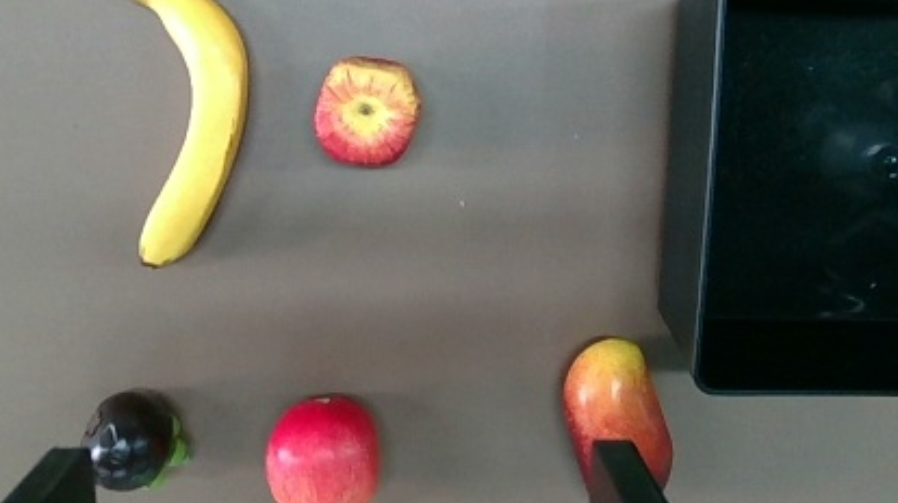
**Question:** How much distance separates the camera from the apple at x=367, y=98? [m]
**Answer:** 0.513 meters

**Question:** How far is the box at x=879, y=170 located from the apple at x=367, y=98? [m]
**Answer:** 0.358 meters

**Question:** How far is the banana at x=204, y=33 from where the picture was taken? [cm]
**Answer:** 53.5 centimeters

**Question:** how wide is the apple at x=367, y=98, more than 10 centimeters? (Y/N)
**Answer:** N

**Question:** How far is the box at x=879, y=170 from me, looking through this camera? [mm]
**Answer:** 575 millimeters

